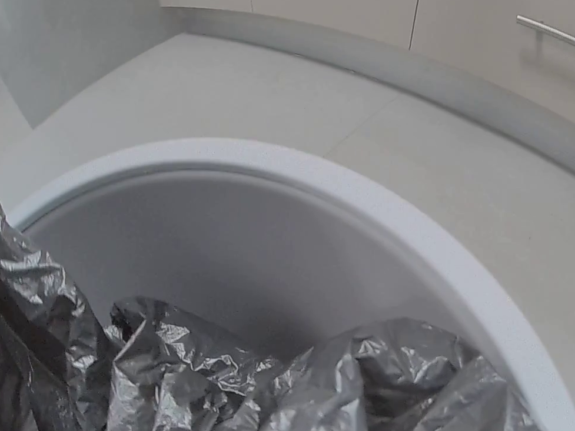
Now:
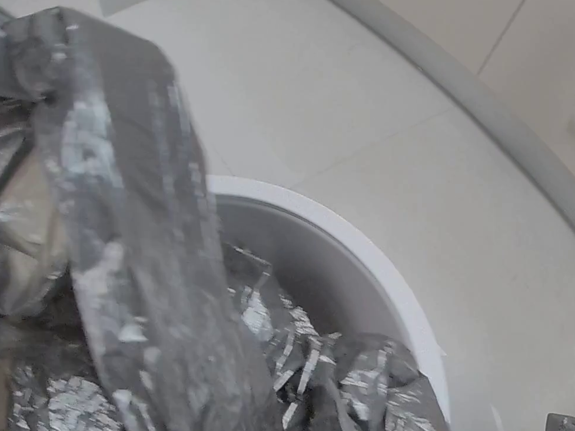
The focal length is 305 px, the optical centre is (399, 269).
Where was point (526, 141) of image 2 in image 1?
[484, 98]
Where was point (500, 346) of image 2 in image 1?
[544, 315]
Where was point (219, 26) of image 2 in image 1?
[142, 99]
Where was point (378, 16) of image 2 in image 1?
[293, 38]
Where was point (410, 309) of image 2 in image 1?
[414, 241]
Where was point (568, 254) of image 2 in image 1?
[572, 195]
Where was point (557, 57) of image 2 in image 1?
out of view
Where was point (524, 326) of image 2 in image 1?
[560, 284]
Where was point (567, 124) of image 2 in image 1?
[519, 57]
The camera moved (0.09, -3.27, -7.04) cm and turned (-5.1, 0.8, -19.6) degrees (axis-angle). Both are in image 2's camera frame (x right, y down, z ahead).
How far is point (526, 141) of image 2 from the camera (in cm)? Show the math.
Same point in image 1: (484, 98)
Lens distortion: too large to triangulate
Estimated depth ≈ 53.2 cm
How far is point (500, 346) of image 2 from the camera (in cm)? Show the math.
Same point in image 1: (544, 315)
Lens distortion: too large to triangulate
Estimated depth ≈ 43.6 cm
